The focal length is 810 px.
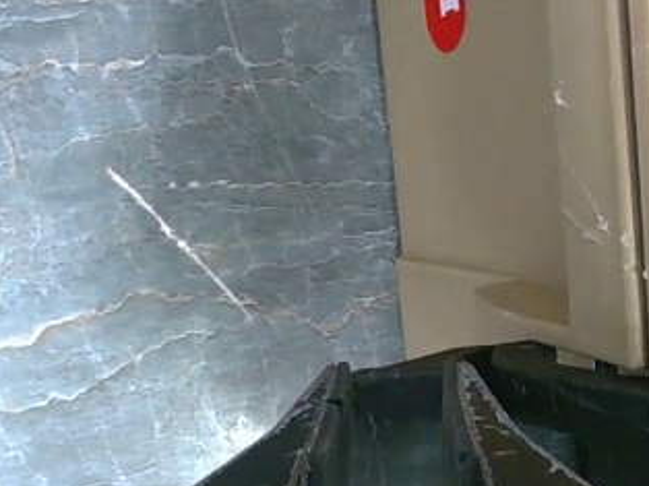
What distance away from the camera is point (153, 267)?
0.275 metres

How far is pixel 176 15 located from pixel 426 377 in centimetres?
17.3

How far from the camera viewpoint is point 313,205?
29.2 centimetres

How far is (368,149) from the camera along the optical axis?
11.78 inches

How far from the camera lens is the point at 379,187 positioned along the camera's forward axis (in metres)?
0.301

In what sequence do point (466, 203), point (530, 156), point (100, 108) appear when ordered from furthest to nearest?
1. point (100, 108)
2. point (466, 203)
3. point (530, 156)

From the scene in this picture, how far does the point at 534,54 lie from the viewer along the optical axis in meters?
0.186

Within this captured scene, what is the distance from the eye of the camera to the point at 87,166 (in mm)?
266

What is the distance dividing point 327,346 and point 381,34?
0.368ft

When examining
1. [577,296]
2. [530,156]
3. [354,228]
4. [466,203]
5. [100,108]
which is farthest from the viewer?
[354,228]

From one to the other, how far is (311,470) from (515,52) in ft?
0.434

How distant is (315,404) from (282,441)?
0.054 feet

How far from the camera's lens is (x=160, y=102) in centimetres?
27.3

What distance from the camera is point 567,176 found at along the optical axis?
141 mm

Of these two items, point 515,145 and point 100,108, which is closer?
point 515,145

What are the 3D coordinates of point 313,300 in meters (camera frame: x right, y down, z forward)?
(-0.004, 0.021, 0.294)

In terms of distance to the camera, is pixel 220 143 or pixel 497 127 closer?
pixel 497 127

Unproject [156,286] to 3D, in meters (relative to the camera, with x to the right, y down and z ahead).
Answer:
(-0.055, 0.015, 0.275)

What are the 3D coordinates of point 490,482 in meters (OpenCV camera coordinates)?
(0.019, 0.027, 0.088)

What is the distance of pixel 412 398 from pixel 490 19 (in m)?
0.106

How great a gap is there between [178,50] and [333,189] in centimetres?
7.0

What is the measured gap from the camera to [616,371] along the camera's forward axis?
0.134 metres

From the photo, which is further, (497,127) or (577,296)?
(497,127)
